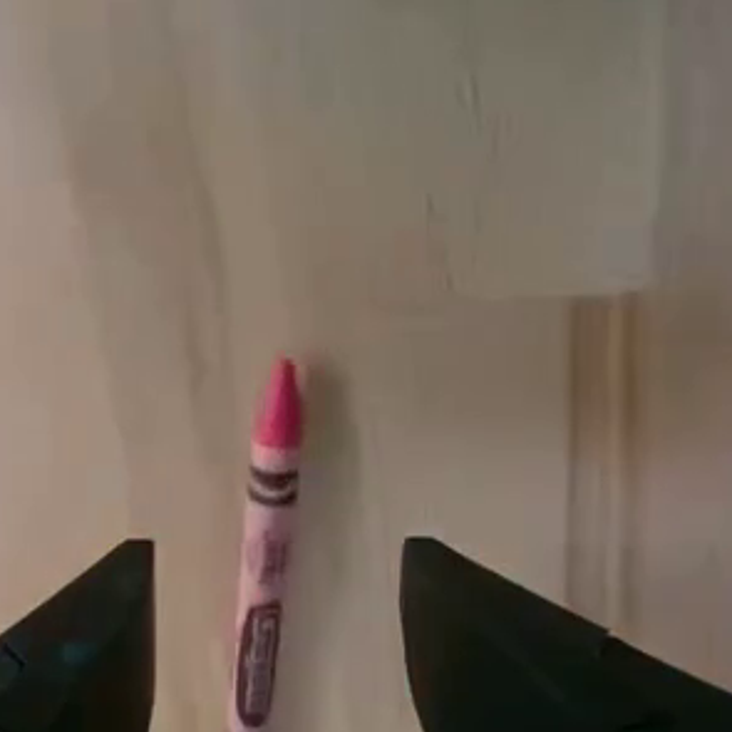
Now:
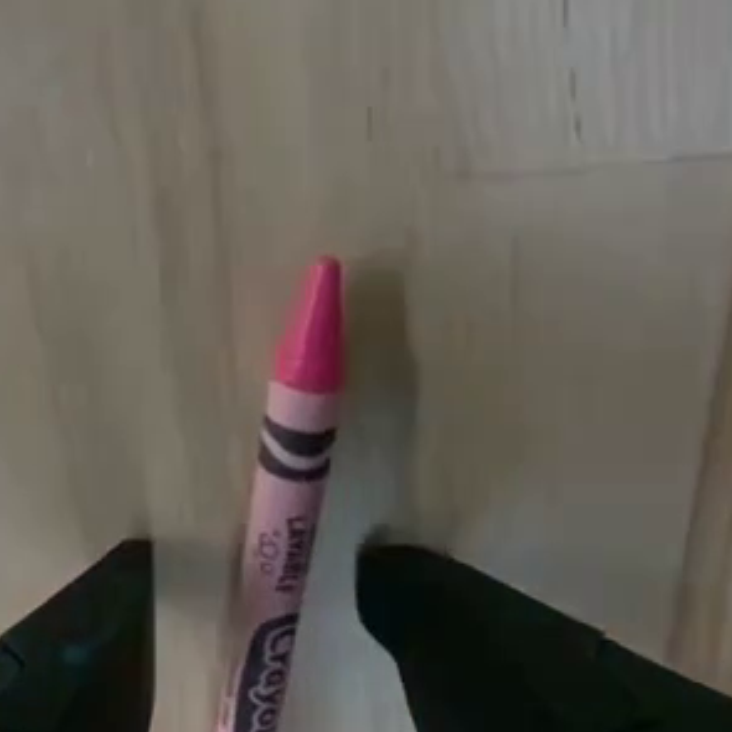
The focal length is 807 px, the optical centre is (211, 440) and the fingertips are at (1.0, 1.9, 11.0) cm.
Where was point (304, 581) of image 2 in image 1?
[281, 577]
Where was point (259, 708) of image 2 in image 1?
[252, 674]
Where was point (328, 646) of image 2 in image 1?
[312, 622]
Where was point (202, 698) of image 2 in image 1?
[218, 654]
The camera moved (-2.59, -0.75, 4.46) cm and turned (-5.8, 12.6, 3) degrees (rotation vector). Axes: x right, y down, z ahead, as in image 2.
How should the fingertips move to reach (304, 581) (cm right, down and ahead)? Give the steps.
Same point in image 1: (281, 577)
Lens distortion: small
Without the rotation = (281, 577) rotated by (5.8, -12.6, -3) degrees = (108, 495)
Parallax in x = 108 - 304 = -196 px
Pixels from centre = 108 - 211 = -103 px
Depth = (focal length * move right - pixels from centre * move ahead) / parallax = (807 * (-2.59) - (-103) * 4.46) / (-196) = (-2090.13 - (-459.38)) / (-196) = -1630.75 / (-196) = 8.3 cm
Right of the camera = (x - centre x) * depth / focal length = (304 - 211) * 8.3 / 807 = 1.0 cm
Down from the camera = (y - centre y) * depth / focal length = (581 - 440) * 8.3 / 807 = 1.5 cm
Offset = (right, down, depth) - fingertips = (1.0, 1.5, 8.3) - (1.0, 1.9, 11.0) = (0.0, -0.4, -2.7) cm
Would the fingertips close on that exact spot? maybe
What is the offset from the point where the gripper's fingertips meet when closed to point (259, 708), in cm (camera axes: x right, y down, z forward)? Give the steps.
Same point in image 1: (252, 674)
Lens distortion: small
Without the rotation = (252, 674) rotated by (5.8, -12.6, -3) degrees = (84, 592)
Parallax in x = 84 - 259 = -175 px
Pixels from centre = 84 - 211 = -127 px
Depth = (focal length * move right - pixels from centre * move ahead) / parallax = (807 * (-2.59) - (-127) * 4.46) / (-175) = (-2090.13 - (-566.42)) / (-175) = -1523.71 / (-175) = 8.7 cm
Right of the camera = (x - centre x) * depth / focal length = (259 - 211) * 8.7 / 807 = 0.5 cm
Down from the camera = (y - centre y) * depth / focal length = (708 - 440) * 8.7 / 807 = 2.9 cm
Offset = (right, down, depth) - fingertips = (0.5, 2.9, 8.7) - (1.0, 1.9, 11.0) = (-0.5, 1.0, -2.3) cm
Would the fingertips close on that exact spot? yes
